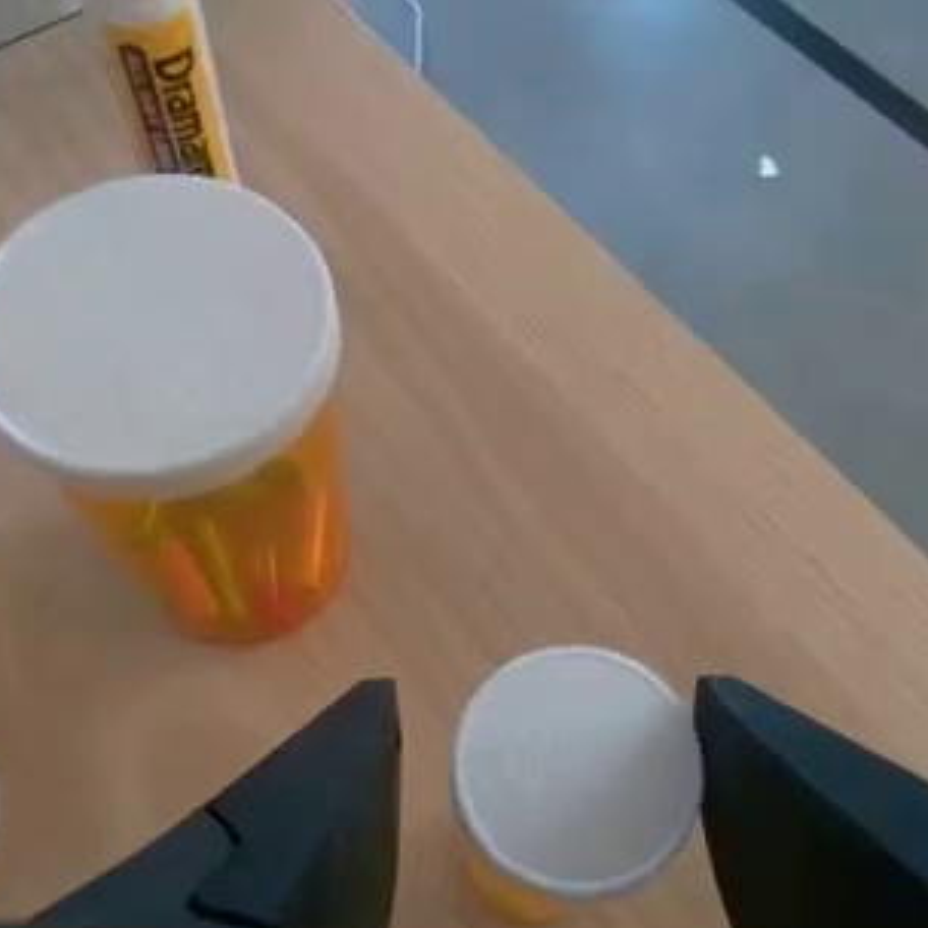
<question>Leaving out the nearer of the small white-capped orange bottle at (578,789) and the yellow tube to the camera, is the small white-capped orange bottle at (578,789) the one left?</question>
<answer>No</answer>
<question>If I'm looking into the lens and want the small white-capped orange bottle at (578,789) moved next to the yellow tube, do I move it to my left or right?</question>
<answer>Right</answer>
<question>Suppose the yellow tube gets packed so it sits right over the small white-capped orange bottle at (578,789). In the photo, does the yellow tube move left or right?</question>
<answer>Right</answer>
